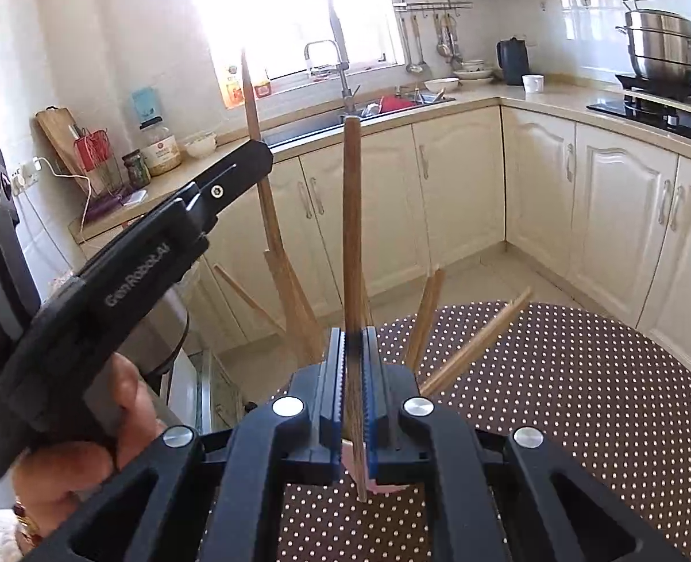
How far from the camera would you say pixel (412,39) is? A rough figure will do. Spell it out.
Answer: sixty inches
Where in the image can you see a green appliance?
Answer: no green appliance visible
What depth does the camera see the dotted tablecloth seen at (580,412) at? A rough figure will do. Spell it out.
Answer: twelve inches
